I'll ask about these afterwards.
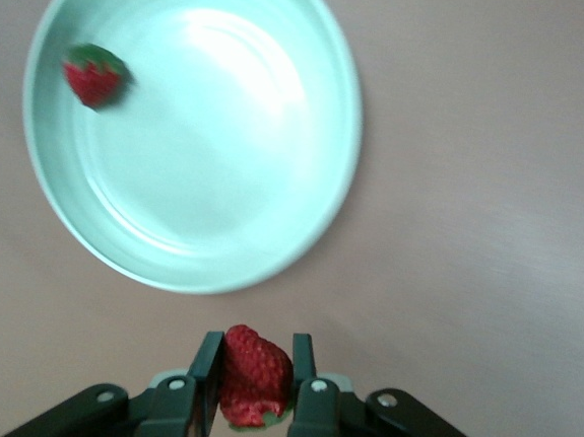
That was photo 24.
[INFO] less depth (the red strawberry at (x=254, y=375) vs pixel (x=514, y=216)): the red strawberry at (x=254, y=375)
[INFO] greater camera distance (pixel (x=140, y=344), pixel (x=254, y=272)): pixel (x=140, y=344)
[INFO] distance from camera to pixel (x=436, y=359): 25 centimeters
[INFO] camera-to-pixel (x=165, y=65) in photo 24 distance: 24 centimeters
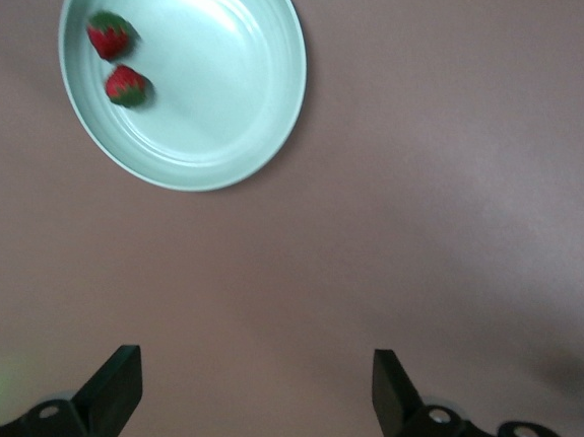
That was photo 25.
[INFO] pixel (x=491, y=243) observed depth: 37 centimeters
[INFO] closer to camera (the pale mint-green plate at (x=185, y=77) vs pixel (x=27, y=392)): the pale mint-green plate at (x=185, y=77)
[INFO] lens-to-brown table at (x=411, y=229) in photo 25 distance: 37 centimeters
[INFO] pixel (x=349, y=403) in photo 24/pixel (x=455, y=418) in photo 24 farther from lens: pixel (x=455, y=418) in photo 24
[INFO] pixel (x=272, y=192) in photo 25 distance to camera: 37 centimeters
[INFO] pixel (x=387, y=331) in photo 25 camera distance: 41 centimeters
